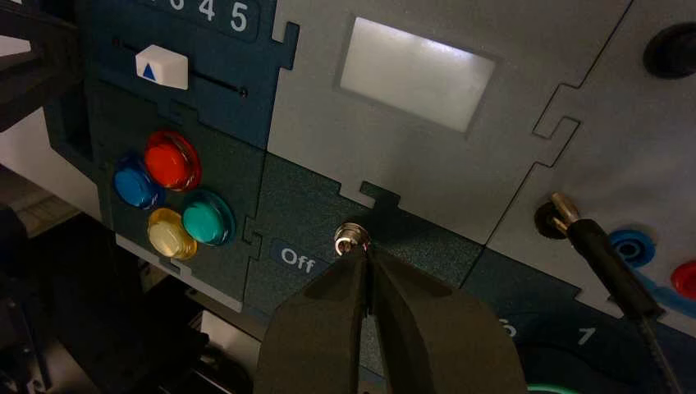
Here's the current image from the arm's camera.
Prompt: If I drew a straight line from the toggle at (351, 238) to the surface at (40, 353), how long would it be?
a. 23.4 inches
b. 46.5 inches
c. 92.8 inches
d. 11.7 inches
Response: d. 11.7 inches

Prompt: Next: the surface at (661, 187) or the toggle at (351, 238), which is closer to the camera?
a. the toggle at (351, 238)
b. the surface at (661, 187)
Response: b. the surface at (661, 187)

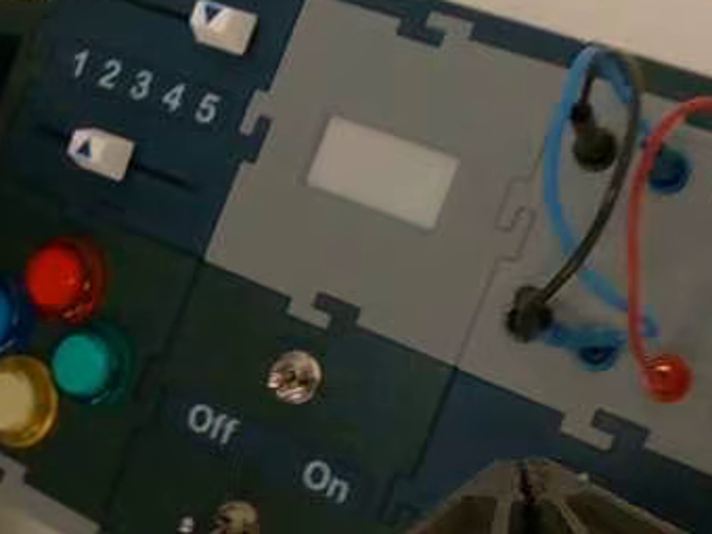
Prompt: If I drew a straight line from the surface at (463, 26) to the grey panel at (369, 72), how long would it be?
a. 0.5 inches
b. 2.2 inches
c. 0.8 inches
d. 1.4 inches
Response: d. 1.4 inches

